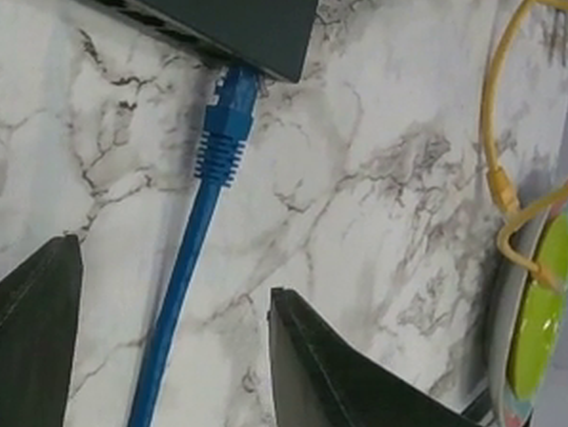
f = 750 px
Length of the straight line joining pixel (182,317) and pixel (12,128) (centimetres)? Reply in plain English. Somewhere around 9.5 centimetres.
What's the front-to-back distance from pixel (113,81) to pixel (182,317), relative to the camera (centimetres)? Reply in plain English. by 4.9 centimetres
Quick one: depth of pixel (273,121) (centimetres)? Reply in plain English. Around 26.1 centimetres.
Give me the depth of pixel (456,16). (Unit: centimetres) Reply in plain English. 39.2 centimetres from the camera.
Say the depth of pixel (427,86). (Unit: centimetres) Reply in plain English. That's 37.9 centimetres.
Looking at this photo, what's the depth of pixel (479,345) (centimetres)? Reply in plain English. 57.8 centimetres, roughly.
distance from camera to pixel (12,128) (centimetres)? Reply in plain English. 16.5 centimetres from the camera.
